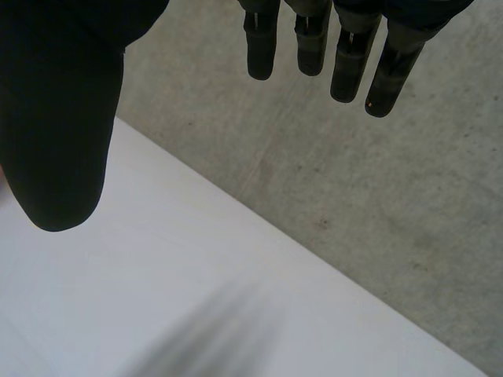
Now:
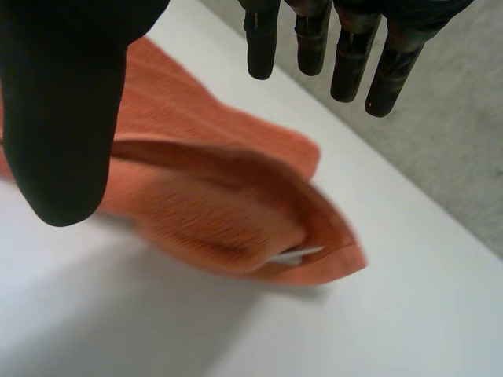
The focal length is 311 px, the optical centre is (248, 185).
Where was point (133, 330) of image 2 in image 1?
out of view
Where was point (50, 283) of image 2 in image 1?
out of view
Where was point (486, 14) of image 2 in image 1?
[374, 148]
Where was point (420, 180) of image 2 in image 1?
[357, 277]
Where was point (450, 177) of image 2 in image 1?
[381, 272]
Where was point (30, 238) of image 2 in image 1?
out of view
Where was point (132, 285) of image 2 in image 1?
out of view
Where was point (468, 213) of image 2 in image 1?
[402, 301]
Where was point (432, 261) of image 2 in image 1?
[380, 362]
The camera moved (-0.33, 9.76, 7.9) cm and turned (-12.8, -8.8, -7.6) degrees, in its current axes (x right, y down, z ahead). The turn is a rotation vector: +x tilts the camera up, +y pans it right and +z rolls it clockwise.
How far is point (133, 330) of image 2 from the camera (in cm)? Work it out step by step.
Same point in image 1: out of view, so can't triangulate
Depth by eye ≈ 21.6 cm
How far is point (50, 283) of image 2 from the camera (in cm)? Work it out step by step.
Same point in image 1: out of view, so can't triangulate
Depth by eye ≈ 21.1 cm
